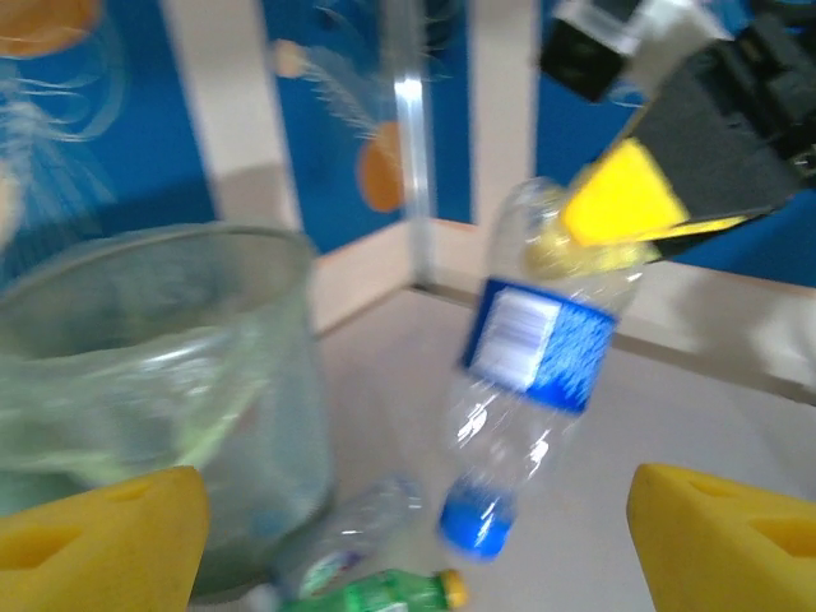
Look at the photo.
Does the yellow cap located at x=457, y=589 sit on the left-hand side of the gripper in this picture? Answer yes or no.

No

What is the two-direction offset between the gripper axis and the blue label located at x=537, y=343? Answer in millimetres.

Right by 46mm; down by 22mm

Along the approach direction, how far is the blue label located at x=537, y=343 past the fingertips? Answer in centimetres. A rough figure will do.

~9cm

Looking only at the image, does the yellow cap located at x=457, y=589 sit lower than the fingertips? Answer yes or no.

Yes

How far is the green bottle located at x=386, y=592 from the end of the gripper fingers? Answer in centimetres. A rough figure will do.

~36cm

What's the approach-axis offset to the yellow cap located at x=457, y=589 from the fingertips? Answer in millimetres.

~206mm

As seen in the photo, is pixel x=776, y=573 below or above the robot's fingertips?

Below

